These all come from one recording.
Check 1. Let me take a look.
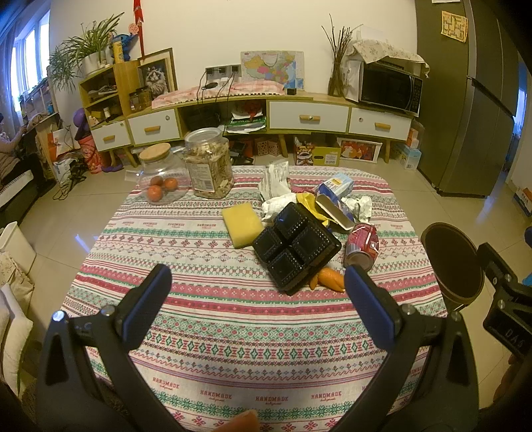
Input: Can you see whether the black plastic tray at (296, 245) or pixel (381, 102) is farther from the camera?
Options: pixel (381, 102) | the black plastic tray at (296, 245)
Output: pixel (381, 102)
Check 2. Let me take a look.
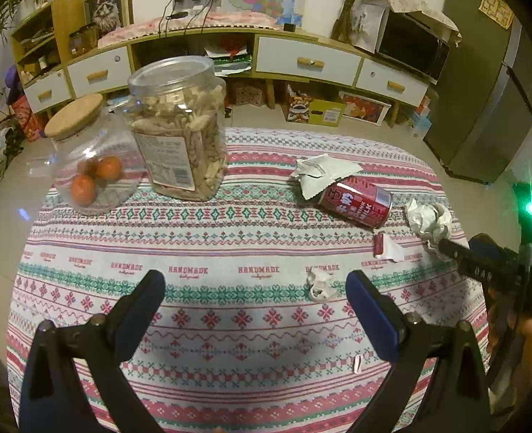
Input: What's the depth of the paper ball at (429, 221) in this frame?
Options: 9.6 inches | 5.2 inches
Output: 9.6 inches
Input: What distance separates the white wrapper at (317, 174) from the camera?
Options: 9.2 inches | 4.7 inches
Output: 9.2 inches
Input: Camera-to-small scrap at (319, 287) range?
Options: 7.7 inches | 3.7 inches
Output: 7.7 inches
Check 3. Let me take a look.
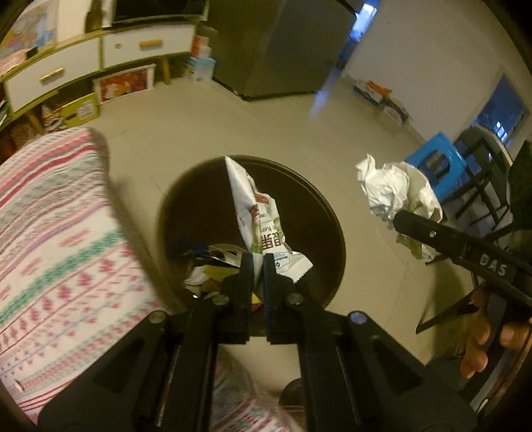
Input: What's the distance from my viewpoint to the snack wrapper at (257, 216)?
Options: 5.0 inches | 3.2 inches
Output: 5.0 inches
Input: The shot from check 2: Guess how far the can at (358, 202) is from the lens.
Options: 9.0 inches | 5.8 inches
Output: 9.0 inches
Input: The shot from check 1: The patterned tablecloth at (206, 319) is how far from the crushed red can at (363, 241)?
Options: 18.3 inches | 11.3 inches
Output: 11.3 inches
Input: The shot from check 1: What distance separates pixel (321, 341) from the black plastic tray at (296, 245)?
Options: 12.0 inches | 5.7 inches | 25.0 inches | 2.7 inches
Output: 5.7 inches
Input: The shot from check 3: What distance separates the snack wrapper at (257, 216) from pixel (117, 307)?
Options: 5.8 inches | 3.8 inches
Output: 5.8 inches
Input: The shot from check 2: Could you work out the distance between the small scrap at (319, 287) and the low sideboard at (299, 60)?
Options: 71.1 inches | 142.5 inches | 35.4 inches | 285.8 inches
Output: 35.4 inches
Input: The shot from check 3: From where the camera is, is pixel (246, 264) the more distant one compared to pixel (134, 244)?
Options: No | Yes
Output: No
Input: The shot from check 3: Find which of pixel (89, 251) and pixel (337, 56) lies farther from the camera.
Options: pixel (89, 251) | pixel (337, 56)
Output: pixel (337, 56)
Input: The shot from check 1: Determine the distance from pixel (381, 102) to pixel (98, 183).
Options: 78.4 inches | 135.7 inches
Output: 78.4 inches
